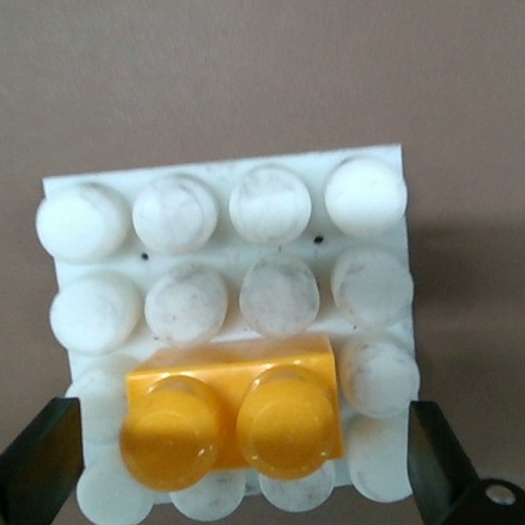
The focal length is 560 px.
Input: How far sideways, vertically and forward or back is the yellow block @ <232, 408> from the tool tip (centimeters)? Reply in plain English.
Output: The fingertips need to go 0.4 centimeters to the left, 0.2 centimeters up and 0.1 centimeters back.
